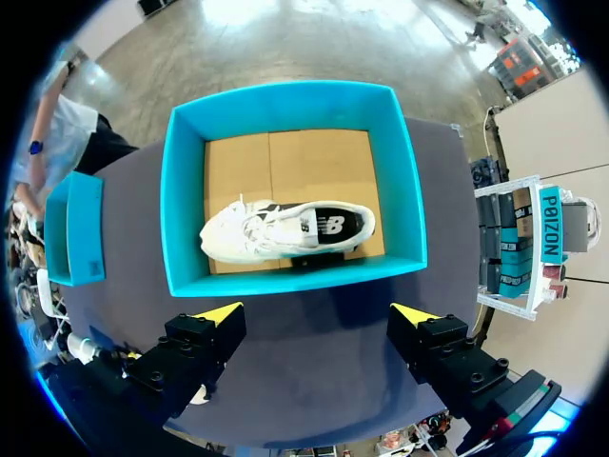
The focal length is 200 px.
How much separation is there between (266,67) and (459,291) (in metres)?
1.85

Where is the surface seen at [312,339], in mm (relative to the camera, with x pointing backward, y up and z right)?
(-380, -221, -11)

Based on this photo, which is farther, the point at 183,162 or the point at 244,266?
the point at 244,266

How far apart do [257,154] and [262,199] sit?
0.09 m

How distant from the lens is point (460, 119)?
1364 millimetres

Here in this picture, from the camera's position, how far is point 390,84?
4.211 ft

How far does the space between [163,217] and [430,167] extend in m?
0.55

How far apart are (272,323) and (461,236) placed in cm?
49.3

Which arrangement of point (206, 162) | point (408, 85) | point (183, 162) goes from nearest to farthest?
point (183, 162) → point (206, 162) → point (408, 85)

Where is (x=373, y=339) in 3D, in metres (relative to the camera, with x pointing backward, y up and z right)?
(-0.393, -0.236, 0.124)

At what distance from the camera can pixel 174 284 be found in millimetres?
225

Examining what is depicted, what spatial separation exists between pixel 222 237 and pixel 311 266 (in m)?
0.17

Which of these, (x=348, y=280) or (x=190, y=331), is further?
(x=348, y=280)

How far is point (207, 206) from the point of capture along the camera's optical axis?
0.36 metres

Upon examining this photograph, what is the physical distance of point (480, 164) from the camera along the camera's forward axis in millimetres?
1042

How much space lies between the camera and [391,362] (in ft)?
1.31

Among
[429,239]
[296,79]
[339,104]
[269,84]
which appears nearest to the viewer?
[269,84]

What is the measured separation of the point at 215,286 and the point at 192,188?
0.19m

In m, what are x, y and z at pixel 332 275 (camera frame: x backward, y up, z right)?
(-0.267, -0.056, 0.020)

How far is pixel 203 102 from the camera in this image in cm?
23.1

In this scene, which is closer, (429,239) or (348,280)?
(348,280)

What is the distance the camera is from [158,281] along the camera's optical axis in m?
0.34

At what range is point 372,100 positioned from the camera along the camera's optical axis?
0.948ft
